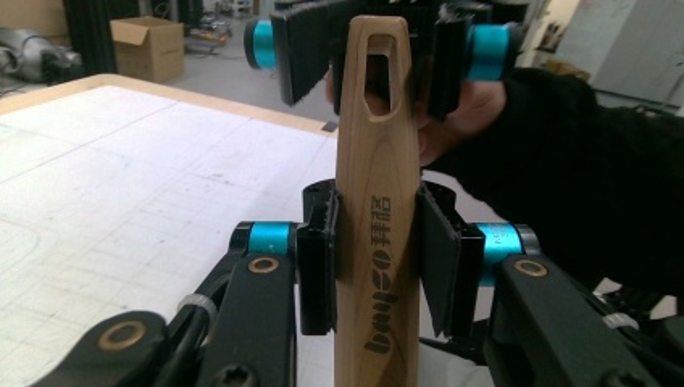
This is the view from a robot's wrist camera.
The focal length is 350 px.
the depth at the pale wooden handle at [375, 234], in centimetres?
8.5 cm from the camera.
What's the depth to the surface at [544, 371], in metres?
Looks like 0.052 m.
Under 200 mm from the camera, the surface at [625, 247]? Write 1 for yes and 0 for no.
0
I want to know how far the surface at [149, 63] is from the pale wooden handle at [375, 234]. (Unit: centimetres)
It's about 273.3 cm.
